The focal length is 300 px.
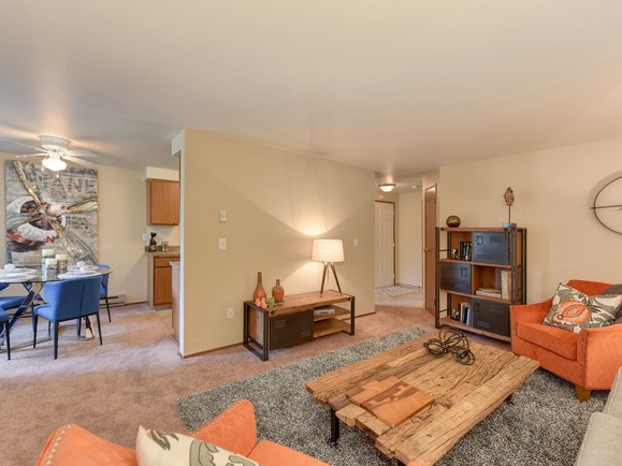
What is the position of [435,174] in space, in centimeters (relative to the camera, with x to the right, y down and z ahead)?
(193, -91, 470)

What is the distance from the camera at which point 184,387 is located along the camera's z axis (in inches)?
93.8

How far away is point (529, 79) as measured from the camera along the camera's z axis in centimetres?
200

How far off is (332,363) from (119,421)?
5.71 feet

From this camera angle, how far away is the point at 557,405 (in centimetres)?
223

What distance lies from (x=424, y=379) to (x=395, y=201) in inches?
229

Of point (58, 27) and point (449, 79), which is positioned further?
point (449, 79)

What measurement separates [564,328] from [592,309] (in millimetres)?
279

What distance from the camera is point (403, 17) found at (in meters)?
1.41

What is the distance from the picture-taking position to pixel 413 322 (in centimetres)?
426

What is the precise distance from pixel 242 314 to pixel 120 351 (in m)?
1.29

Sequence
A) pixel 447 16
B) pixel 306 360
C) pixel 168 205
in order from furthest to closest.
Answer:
pixel 168 205 → pixel 306 360 → pixel 447 16

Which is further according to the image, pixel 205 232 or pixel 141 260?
pixel 141 260

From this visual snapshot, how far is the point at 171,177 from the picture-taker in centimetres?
488

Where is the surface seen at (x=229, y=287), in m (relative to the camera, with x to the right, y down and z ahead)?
(-0.91, 0.60, 3.22)

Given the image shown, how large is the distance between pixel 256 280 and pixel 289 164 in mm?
1487

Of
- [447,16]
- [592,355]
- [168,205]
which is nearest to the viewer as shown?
[447,16]

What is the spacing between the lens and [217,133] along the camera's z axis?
3.04 meters

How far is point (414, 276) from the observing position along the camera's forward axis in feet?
22.8

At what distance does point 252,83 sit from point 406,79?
103 cm

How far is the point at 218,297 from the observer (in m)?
3.15

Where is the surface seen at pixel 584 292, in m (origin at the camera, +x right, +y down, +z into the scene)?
(2.67, 0.58, 3.02)

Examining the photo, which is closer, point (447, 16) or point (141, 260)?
point (447, 16)
